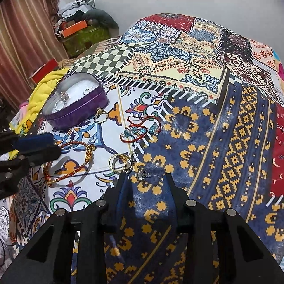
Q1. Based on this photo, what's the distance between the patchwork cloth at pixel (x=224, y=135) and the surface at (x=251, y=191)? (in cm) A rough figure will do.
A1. Close to 7 cm.

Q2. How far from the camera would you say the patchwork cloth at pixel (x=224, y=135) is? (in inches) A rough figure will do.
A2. About 5 in from the camera.

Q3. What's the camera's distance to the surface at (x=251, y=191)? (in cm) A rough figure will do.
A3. Its depth is about 10 cm.

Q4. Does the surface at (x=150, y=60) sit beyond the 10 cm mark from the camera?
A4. yes

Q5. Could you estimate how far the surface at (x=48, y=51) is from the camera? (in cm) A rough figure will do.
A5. Roughly 109 cm from the viewpoint.

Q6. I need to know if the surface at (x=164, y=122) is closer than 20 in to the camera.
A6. yes

